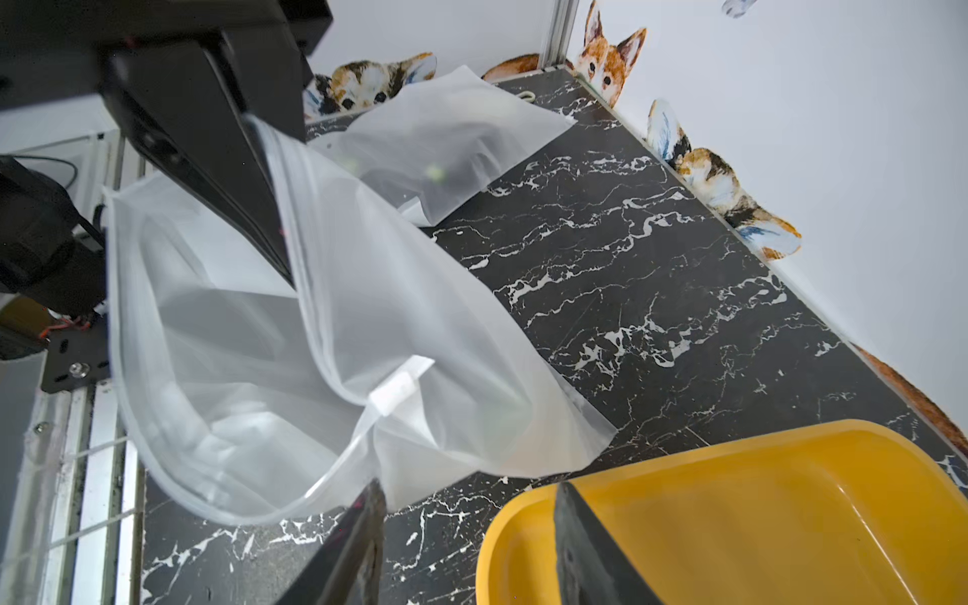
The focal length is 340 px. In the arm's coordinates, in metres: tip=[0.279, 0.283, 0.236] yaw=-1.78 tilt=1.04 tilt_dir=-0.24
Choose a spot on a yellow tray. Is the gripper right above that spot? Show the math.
Yellow tray: at (822, 513)
Where the gripper would land: (457, 528)
Error right in the picture ≈ 0.312 m
Error up in the picture ≈ 0.013 m
Picture right, in the arm's axes = (cos(yaw), sin(yaw)) = (cos(-1.78), sin(-1.78)) = (-0.208, -0.978)
Picture up, in the arm's axes = (-sin(yaw), cos(yaw)) = (0.978, -0.208)
Move = error right × picture right + error up × picture up = 0.312 × (-0.208, -0.978) + 0.013 × (0.978, -0.208) = (-0.052, -0.308) m
New position = tip + move = (0.279, 0.283) + (-0.052, -0.308) = (0.227, -0.025) m
Length of the move = √((-0.052)² + (-0.308)²) = 0.312 m
Lined up (within 0.02 m)? 0.312 ≥ 0.02, so no
